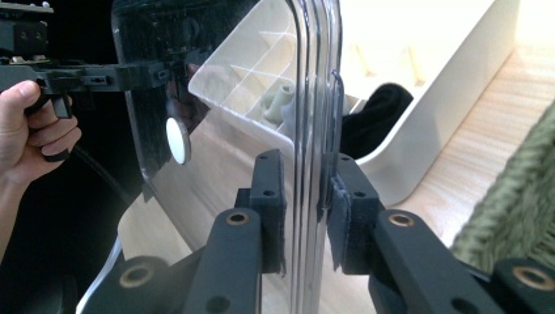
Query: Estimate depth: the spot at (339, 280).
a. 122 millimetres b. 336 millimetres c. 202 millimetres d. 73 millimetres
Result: c
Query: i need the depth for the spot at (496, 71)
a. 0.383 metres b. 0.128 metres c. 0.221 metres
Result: c
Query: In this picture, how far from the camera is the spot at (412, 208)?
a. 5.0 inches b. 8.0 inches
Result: b
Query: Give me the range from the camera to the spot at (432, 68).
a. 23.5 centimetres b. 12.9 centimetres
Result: a
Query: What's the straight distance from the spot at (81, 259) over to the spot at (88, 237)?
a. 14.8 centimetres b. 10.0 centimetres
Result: b
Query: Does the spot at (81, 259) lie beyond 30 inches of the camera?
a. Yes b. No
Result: a
